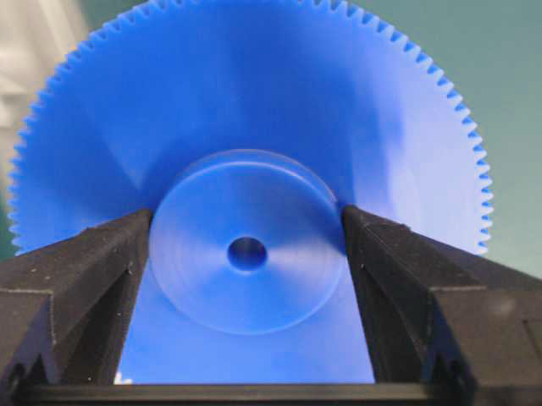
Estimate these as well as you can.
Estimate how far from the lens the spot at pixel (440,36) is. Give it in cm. ~25.0 cm
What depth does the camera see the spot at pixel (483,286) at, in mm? ~97 mm
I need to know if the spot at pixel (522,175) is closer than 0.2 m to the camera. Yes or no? no
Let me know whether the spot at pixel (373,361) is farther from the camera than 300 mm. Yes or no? no
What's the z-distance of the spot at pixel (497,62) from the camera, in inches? ~9.9 in
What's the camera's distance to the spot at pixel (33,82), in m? ~0.228 m
